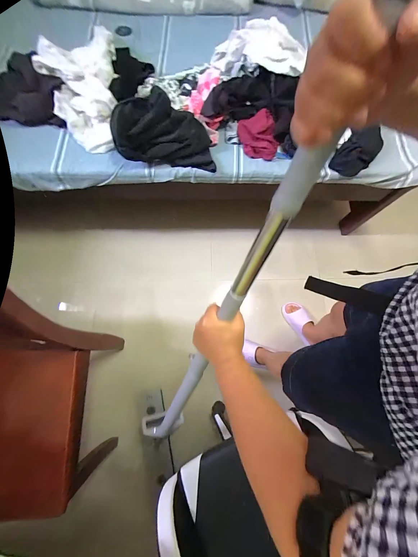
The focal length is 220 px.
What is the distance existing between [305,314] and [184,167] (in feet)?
2.821

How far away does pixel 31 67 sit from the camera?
0.806 meters

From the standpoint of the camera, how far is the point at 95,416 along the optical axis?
0.958 metres

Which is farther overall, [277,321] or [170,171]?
[277,321]

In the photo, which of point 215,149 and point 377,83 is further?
point 215,149

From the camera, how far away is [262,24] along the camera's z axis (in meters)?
0.677

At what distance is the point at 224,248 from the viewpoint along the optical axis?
4.274ft

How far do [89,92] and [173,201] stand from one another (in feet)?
1.557

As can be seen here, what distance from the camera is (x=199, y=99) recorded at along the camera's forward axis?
31.80 inches

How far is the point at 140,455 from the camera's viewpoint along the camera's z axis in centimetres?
91.8

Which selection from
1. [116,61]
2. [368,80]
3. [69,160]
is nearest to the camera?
[368,80]

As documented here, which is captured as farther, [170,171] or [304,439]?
[170,171]

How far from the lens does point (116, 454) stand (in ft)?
2.958

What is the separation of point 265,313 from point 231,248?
0.417 metres

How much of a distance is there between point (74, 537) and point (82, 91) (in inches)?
74.06

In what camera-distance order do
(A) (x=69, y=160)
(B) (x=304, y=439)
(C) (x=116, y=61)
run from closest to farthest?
1. (B) (x=304, y=439)
2. (A) (x=69, y=160)
3. (C) (x=116, y=61)

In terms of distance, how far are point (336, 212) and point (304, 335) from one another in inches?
29.52

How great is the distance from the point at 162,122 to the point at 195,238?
610 millimetres

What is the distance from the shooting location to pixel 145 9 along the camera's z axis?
1.045m

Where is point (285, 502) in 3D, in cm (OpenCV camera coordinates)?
(7.1, 20.7, 20.5)

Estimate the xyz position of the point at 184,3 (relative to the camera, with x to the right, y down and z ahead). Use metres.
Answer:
(-0.112, -1.253, 1.008)

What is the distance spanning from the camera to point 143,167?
80.1 centimetres

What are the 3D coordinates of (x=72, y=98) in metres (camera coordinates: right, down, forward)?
(-0.501, -0.662, 0.814)
